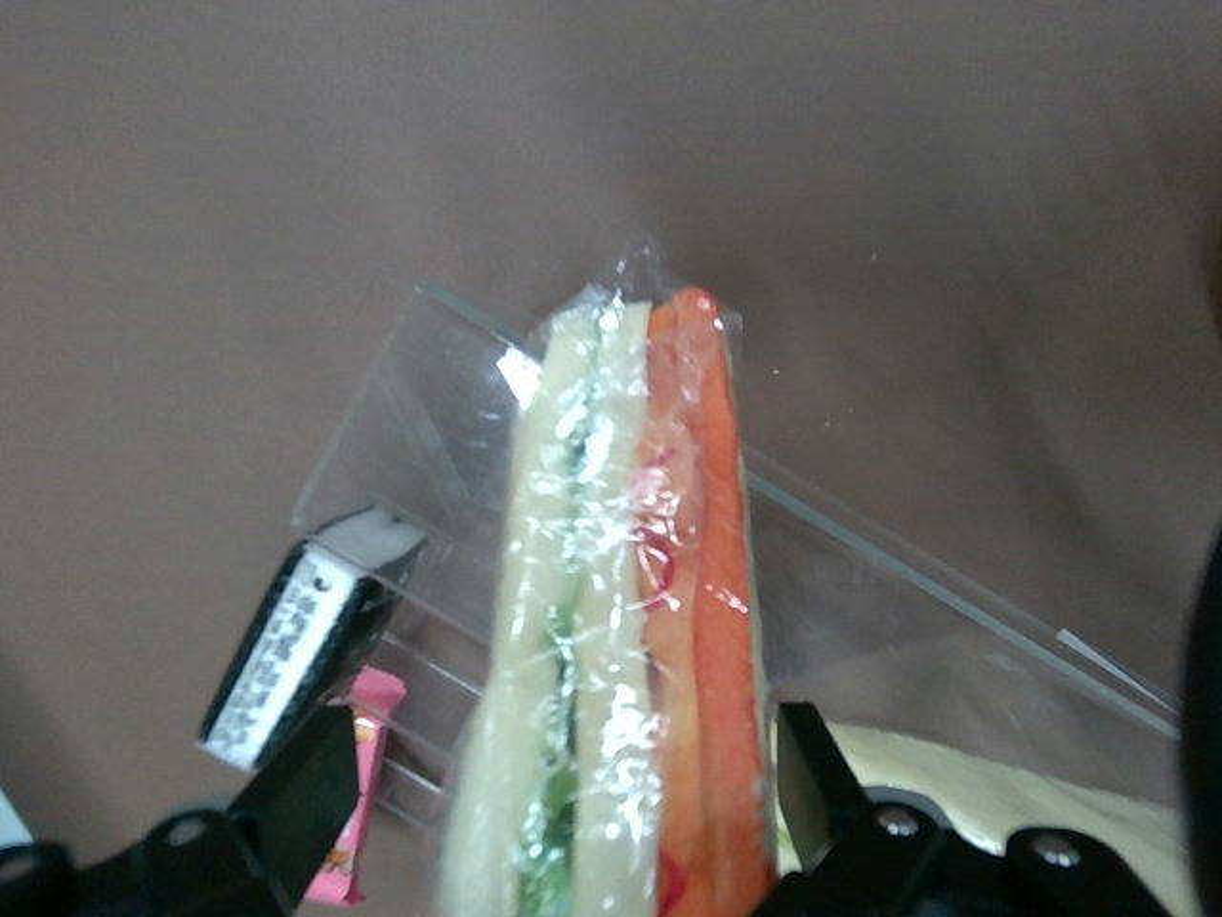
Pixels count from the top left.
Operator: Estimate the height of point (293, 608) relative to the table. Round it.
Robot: It's 14 centimeters up.
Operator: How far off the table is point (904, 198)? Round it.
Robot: Its height is 0 centimeters.
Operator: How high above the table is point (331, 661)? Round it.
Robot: Its height is 14 centimeters.
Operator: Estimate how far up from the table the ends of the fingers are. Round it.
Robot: The drop is 20 centimeters.
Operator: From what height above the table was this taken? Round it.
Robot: The camera is at 34 centimeters.
